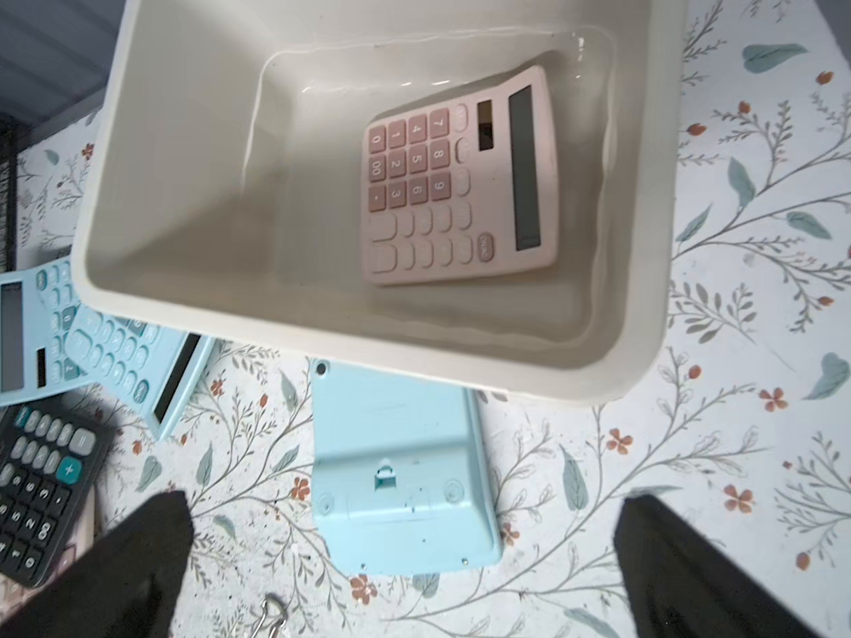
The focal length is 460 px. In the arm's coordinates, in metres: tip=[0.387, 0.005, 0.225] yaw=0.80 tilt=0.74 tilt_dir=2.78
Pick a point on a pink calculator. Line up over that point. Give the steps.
Pink calculator: at (460, 159)
Spot straight below the gripper: (524, 409)
Error right in the image ≈ -0.033 m
Error up in the image ≈ 0.155 m
Image right, in the arm's axes = (cos(yaw), sin(yaw)) = (cos(0.80), sin(0.80)) = (0.697, 0.717)
Image up, in the arm's axes = (-sin(yaw), cos(yaw)) = (-0.717, 0.697)
Move = error right * image right + error up * image up = -0.033 * (0.697, 0.717) + 0.155 * (-0.717, 0.697) = (-0.134, 0.084) m
Goal = tip + move = (0.387, 0.005) + (-0.134, 0.084) = (0.253, 0.089) m
Length of the move = sqrt((-0.134)^2 + 0.084^2) = 0.158 m
Lined up to begin with (within 0.02 m)? 0.158 >= 0.02, so no
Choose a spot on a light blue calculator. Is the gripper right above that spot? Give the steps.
Light blue calculator: at (144, 360)
Spot straight below the gripper: (524, 409)
Error right in the image ≈ -0.307 m
Error up in the image ≈ 0.025 m
Image right, in the arm's axes = (cos(yaw), sin(yaw)) = (cos(0.80), sin(0.80)) = (0.697, 0.717)
Image up, in the arm's axes = (-sin(yaw), cos(yaw)) = (-0.717, 0.697)
Move = error right * image right + error up * image up = -0.307 * (0.697, 0.717) + 0.025 * (-0.717, 0.697) = (-0.232, -0.203) m
Goal = tip + move = (0.387, 0.005) + (-0.232, -0.203) = (0.155, -0.198) m
Length of the move = sqrt((-0.232)^2 + (-0.203)^2) = 0.308 m
Lined up (within 0.02 m)? 0.308 >= 0.02, so no
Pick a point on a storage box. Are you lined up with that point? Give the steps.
Storage box: at (320, 6)
Spot straight below the gripper: (524, 409)
Error right in the image ≈ -0.110 m
Error up in the image ≈ 0.240 m
Image right, in the arm's axes = (cos(yaw), sin(yaw)) = (cos(0.80), sin(0.80)) = (0.697, 0.717)
Image up, in the arm's axes = (-sin(yaw), cos(yaw)) = (-0.717, 0.697)
Move = error right * image right + error up * image up = -0.110 * (0.697, 0.717) + 0.240 * (-0.717, 0.697) = (-0.249, 0.088) m
Goal = tip + move = (0.387, 0.005) + (-0.249, 0.088) = (0.138, 0.093) m
Length of the move = sqrt((-0.249)^2 + 0.088^2) = 0.264 m
Lined up (within 0.02 m)? 0.264 >= 0.02, so no
